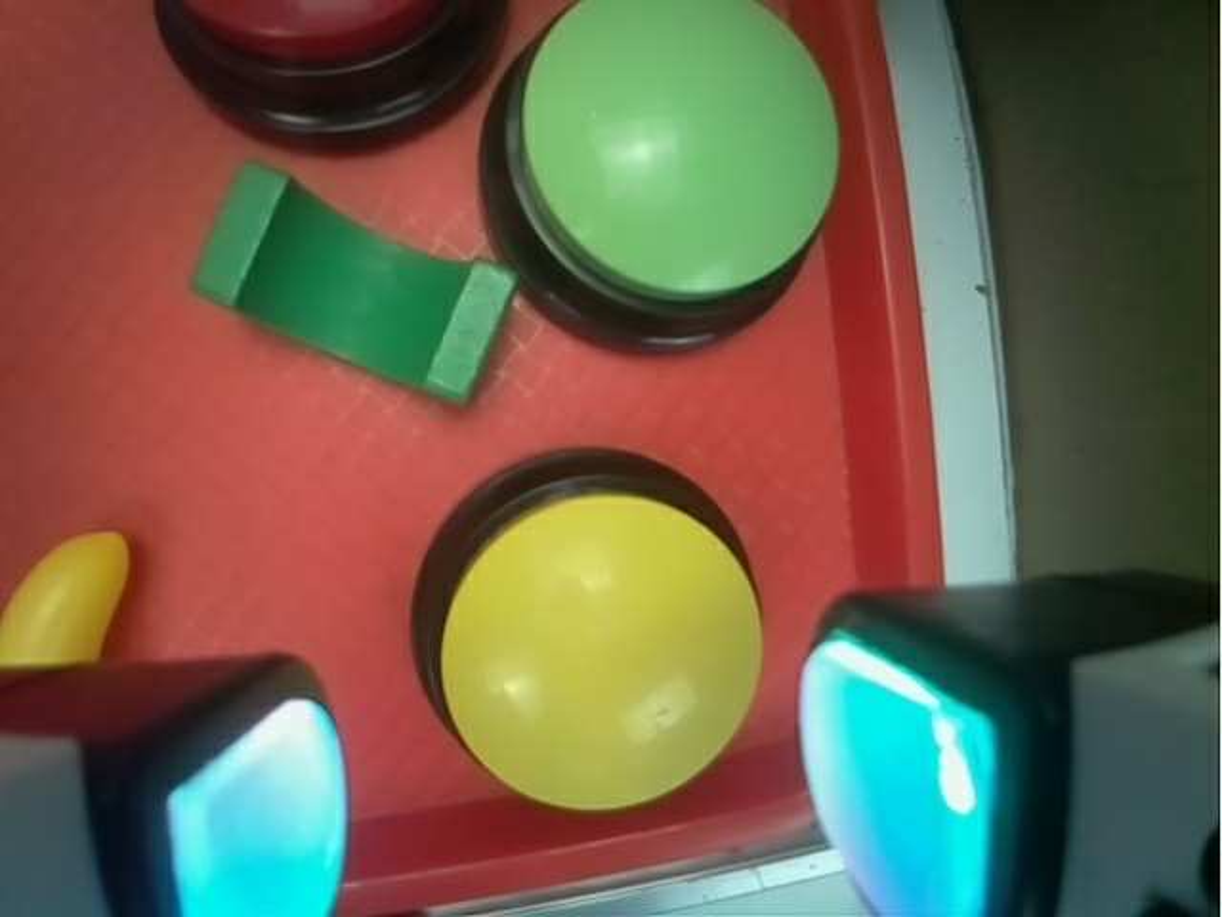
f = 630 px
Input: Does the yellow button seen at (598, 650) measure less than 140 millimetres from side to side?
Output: yes
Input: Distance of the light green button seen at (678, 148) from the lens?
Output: 128 millimetres
